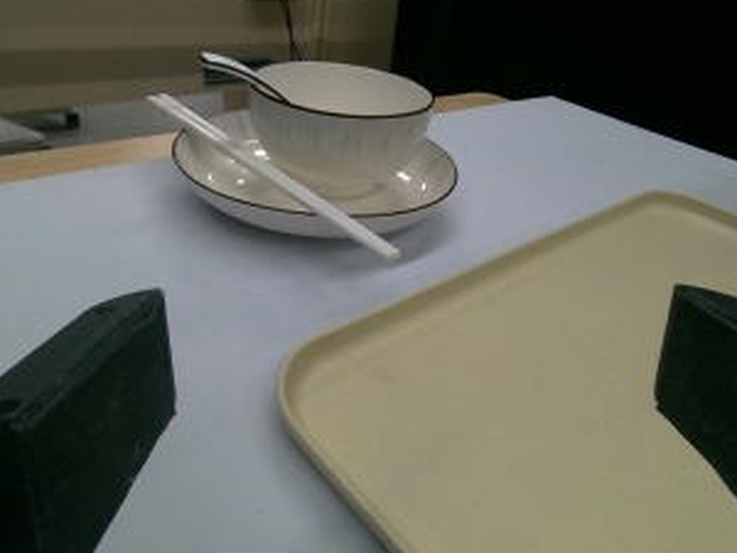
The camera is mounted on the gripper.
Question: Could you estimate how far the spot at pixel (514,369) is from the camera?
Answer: Estimated at 236 mm.

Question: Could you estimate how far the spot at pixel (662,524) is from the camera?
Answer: Estimated at 181 mm.

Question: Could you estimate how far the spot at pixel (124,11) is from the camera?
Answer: Estimated at 1185 mm.

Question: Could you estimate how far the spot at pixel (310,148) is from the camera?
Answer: Estimated at 296 mm.

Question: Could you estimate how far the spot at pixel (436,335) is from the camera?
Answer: Estimated at 249 mm.

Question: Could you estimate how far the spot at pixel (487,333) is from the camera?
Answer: Estimated at 256 mm.

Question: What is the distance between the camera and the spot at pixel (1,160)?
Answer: About 394 mm.

